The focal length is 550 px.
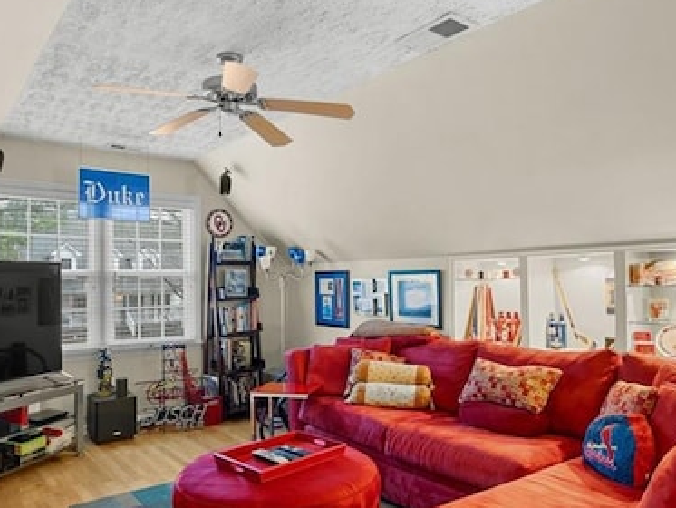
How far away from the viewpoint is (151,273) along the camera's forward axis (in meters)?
5.86

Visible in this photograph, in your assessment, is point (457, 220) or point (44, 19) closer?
point (44, 19)

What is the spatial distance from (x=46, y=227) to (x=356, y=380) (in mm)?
3362

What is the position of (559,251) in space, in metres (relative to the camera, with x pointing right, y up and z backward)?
(1.62, 0.01, -3.99)

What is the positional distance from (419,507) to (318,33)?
8.89ft

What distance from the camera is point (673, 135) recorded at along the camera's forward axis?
282cm

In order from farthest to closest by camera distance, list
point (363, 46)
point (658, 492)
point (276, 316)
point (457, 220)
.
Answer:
point (276, 316) → point (457, 220) → point (363, 46) → point (658, 492)

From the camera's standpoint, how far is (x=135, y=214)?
17.2 ft

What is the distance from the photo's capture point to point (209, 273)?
590 centimetres

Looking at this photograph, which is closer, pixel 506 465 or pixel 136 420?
pixel 506 465

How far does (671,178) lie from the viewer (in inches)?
120

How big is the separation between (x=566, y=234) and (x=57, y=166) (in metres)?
4.55

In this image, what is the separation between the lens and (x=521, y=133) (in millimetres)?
3362

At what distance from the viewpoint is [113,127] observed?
480cm

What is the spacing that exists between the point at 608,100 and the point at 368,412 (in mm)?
2362

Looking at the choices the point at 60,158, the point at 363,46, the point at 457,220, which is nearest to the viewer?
the point at 363,46

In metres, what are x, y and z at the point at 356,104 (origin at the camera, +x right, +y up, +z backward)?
(0.13, 1.04, -3.98)

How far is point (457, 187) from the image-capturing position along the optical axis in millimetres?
4081

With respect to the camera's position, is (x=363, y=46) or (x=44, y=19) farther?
(x=363, y=46)

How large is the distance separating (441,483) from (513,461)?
52 cm

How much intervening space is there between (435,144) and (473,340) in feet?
5.18

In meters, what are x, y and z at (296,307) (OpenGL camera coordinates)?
(-0.51, -0.68, -6.75)

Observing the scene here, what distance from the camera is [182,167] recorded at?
6029 millimetres
